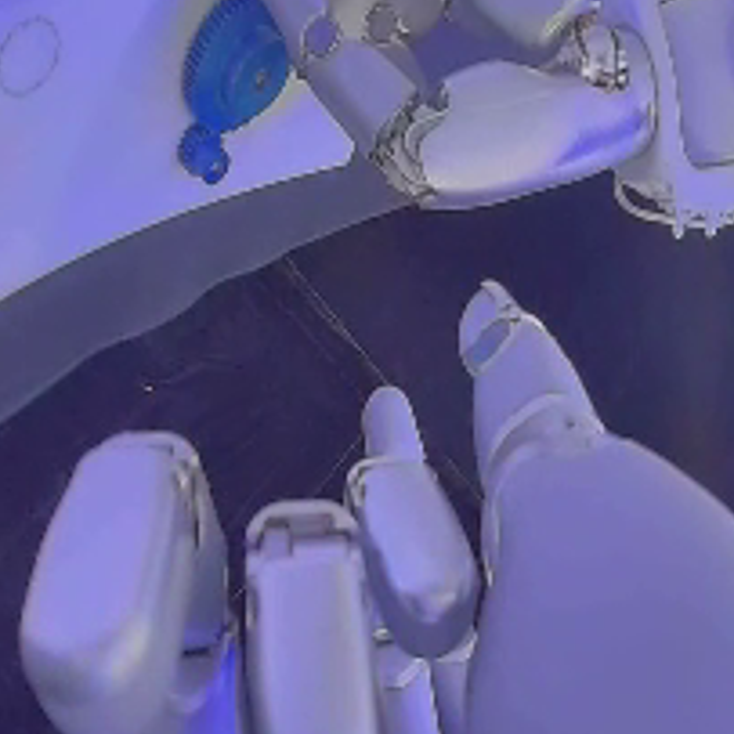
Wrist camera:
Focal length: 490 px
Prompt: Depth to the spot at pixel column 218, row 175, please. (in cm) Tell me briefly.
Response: Looks like 24.8 cm.

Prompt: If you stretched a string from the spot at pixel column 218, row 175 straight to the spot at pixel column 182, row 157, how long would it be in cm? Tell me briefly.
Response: About 2.0 cm, straight-line.

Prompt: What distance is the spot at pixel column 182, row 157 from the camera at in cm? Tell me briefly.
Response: Estimated at 24.2 cm.

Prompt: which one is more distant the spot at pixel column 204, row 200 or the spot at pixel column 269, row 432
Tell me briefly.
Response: The farther one is the spot at pixel column 269, row 432.

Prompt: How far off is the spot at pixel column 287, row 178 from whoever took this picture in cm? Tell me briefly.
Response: Depth: 34.9 cm.

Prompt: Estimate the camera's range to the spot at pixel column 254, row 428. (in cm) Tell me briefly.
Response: Close to 85.3 cm.

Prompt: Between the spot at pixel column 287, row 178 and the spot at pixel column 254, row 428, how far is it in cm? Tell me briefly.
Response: That's roughly 55.4 cm.

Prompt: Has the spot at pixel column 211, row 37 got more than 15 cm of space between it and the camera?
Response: yes

